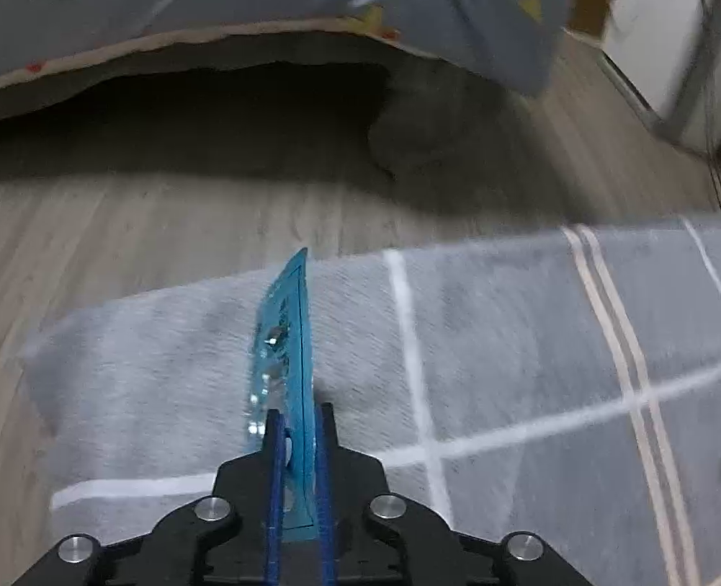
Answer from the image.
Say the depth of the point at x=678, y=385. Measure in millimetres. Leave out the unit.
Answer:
199
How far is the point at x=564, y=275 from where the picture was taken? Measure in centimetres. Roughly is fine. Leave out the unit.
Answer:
23
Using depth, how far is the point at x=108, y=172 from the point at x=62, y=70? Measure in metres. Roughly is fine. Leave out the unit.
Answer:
0.19
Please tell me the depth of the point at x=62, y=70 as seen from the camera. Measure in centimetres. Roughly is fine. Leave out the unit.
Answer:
51
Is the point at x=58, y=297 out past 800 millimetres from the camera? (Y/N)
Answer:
N
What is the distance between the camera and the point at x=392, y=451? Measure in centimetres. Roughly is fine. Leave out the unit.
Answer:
17
